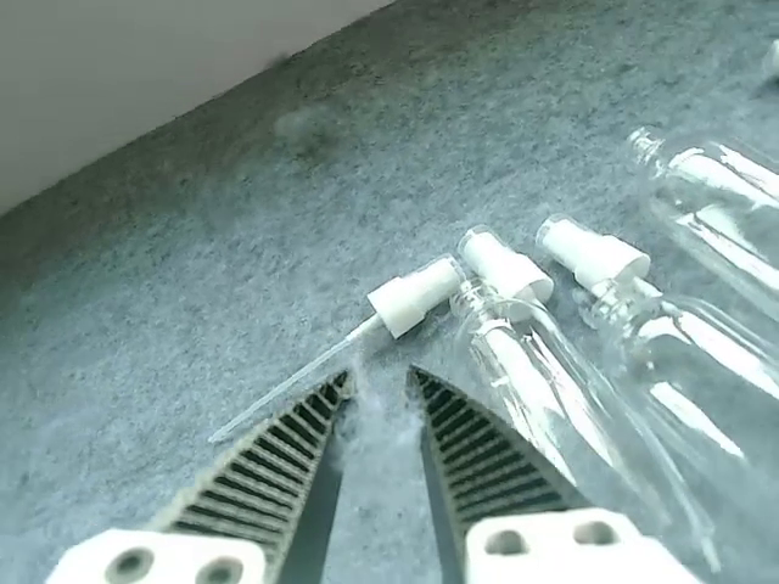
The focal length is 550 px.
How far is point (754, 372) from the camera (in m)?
0.182
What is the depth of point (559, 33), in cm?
32.0
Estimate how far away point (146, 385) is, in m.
0.297
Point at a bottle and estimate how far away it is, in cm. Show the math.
Pixel: (696, 376)
Edge pixels: (638, 416), (754, 336)
Size in pixels = √((754 - 638)² + (416 - 336)²) = 141 px
True size ≈ 4.9 cm
Distance from the camera = focal length · true size / size in pixels = 550 · 4.9 / 141 = 19.1 cm
